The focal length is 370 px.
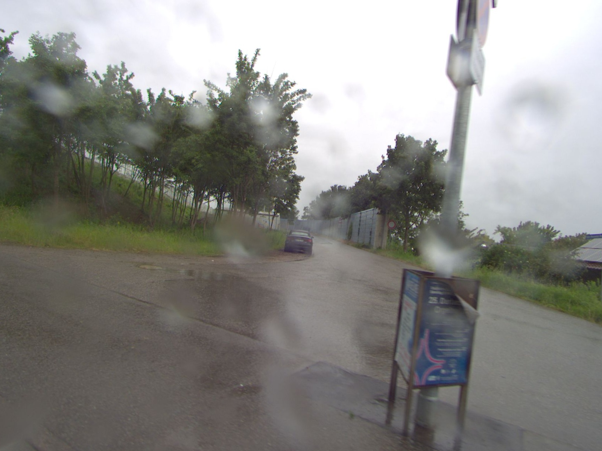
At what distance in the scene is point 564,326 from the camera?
9527 millimetres

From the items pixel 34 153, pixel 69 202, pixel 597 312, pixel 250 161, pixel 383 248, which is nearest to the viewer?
pixel 597 312

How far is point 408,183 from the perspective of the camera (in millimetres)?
30380

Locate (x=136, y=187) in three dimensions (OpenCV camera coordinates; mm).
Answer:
(-23121, -5079, 52132)

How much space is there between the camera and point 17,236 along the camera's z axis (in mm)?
12241

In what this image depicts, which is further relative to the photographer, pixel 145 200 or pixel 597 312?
pixel 145 200

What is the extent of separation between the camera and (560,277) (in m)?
23.3

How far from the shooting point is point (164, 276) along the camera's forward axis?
9066 millimetres

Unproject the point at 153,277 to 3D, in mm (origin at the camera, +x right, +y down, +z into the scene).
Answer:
(-3482, 1196, 8703)

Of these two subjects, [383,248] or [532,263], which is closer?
[532,263]

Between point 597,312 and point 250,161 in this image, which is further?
point 250,161

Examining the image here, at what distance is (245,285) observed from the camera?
904 centimetres

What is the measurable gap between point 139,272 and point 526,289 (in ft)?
44.7

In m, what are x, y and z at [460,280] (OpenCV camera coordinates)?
(1.42, 0.47, 3.31)

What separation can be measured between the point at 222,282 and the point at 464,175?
23.2 feet

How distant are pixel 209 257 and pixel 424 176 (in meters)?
21.6

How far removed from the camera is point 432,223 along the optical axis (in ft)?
189

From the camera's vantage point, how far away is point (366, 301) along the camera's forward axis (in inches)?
359

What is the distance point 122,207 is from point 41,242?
26873mm

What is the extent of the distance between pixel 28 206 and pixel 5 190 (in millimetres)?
3844

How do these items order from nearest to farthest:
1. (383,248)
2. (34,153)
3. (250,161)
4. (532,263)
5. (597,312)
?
(597,312), (250,161), (34,153), (532,263), (383,248)

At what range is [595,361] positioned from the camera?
632 cm

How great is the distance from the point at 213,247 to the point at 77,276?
9228mm
